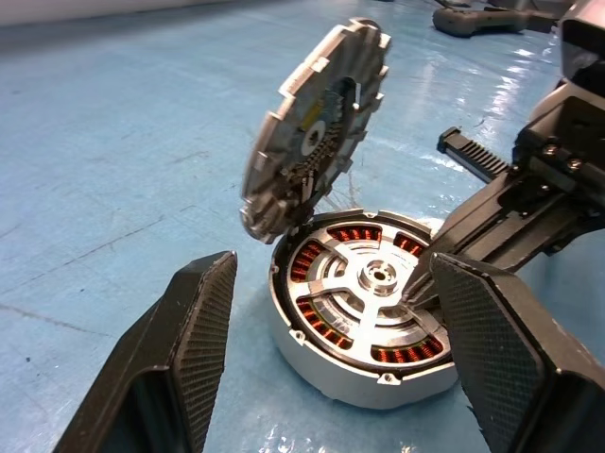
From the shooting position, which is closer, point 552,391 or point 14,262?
point 552,391

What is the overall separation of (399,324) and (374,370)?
0.023m

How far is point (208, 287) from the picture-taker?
8.2cm

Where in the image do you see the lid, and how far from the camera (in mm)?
(312, 124), 133 mm

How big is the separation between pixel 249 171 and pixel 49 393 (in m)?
0.113

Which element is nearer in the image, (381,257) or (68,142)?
(381,257)

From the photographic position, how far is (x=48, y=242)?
19.4 centimetres

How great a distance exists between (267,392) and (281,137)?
0.317ft

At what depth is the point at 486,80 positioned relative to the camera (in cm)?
47.6

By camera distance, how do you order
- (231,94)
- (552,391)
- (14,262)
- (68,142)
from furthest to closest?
(231,94) → (68,142) → (14,262) → (552,391)

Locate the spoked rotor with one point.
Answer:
(378,277)

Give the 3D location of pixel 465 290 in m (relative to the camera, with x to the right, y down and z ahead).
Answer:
(0.039, 0.015, 0.091)

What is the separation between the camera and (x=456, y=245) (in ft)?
0.473

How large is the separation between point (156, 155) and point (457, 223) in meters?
0.213

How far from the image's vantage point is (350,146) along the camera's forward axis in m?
0.175

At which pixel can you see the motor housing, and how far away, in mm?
(321, 362), 127 mm

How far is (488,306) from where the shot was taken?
0.078 meters

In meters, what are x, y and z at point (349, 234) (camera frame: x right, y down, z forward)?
(0.021, 0.003, 0.181)

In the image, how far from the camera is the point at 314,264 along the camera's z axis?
164mm

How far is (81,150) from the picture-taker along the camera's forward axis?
26.5 centimetres
